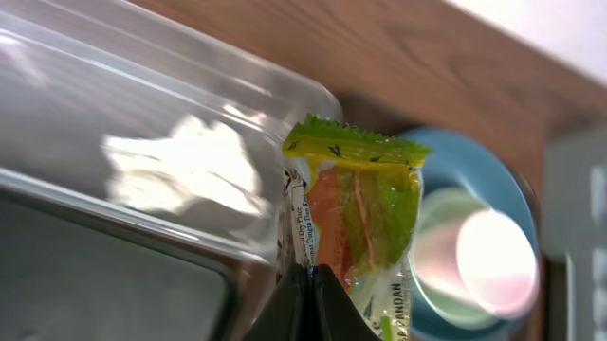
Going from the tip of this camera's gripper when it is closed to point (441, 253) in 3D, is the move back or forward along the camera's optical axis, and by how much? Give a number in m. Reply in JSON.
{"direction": "forward", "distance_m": 0.158}

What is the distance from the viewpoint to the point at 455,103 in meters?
0.399

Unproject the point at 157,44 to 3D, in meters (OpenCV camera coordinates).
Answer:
(-0.115, -0.099, 0.238)

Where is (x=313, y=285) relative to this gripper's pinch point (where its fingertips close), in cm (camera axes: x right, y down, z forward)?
(0.3, -0.3, -1.3)

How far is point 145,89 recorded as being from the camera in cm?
29.3

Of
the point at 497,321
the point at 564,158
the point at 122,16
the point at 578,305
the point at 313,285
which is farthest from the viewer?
the point at 564,158

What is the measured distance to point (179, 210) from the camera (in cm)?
27.3

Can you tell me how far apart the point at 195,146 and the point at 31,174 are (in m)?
0.130

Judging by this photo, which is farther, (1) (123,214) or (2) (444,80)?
(2) (444,80)

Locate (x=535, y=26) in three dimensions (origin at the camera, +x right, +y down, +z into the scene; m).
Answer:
(0.333, -0.210, 0.442)

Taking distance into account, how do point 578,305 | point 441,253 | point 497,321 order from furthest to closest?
point 578,305
point 497,321
point 441,253

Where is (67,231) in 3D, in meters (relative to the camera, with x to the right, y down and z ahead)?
(-0.193, 0.049, 0.247)

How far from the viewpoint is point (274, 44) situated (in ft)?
1.145

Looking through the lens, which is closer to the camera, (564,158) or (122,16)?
(122,16)

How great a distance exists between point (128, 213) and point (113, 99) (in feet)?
0.352

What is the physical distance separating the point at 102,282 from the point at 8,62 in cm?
20.9

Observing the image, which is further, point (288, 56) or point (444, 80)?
point (444, 80)

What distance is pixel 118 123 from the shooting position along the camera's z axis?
27.8 centimetres

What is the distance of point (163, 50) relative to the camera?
0.812ft

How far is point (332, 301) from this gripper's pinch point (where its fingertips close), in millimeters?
28

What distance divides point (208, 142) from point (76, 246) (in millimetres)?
137

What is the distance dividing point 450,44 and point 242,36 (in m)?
0.284

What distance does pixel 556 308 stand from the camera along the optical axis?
337 mm

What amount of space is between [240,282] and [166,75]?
20.7 cm

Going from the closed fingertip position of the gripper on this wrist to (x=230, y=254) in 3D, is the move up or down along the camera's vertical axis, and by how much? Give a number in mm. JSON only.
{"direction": "down", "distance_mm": 41}

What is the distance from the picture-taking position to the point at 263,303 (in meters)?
0.272

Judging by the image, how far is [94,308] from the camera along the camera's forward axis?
0.786ft
